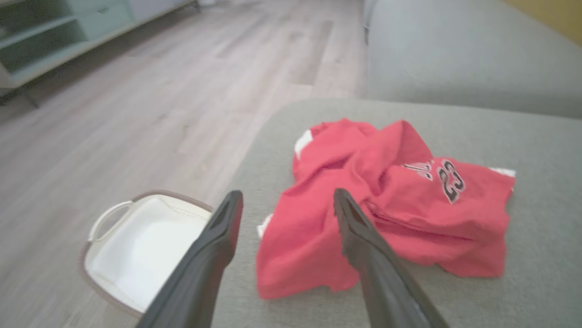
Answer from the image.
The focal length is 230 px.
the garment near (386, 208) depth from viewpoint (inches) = 7
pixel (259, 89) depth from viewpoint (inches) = 48
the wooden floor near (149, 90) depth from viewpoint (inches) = 51
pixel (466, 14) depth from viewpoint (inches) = 31
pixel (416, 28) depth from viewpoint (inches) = 28
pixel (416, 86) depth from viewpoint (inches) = 21
